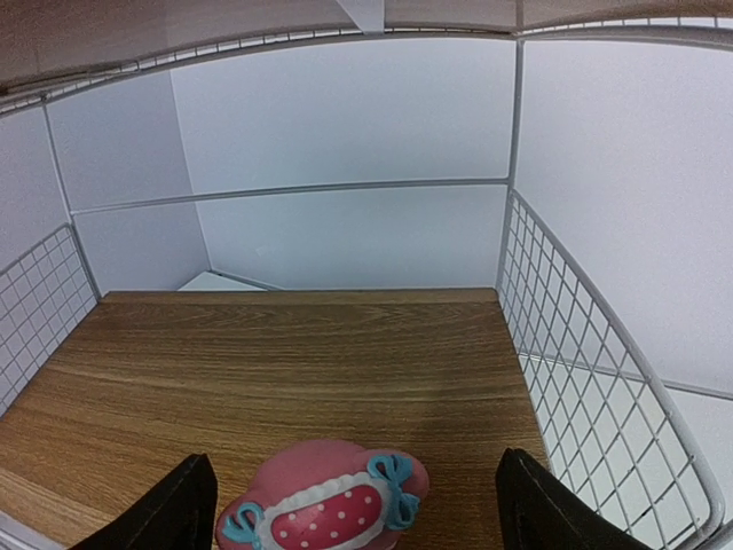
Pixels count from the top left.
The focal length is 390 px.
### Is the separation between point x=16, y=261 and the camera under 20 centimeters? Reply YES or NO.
NO

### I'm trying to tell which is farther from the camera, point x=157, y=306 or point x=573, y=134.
Point x=573, y=134

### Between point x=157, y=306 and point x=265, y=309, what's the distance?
8.3 centimeters

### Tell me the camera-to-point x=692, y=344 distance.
41.7 centimeters

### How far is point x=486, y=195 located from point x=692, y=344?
37.7 centimeters

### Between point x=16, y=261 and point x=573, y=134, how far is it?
76.9 centimeters

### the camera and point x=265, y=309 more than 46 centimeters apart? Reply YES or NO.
NO

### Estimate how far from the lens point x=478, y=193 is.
47.9 centimeters

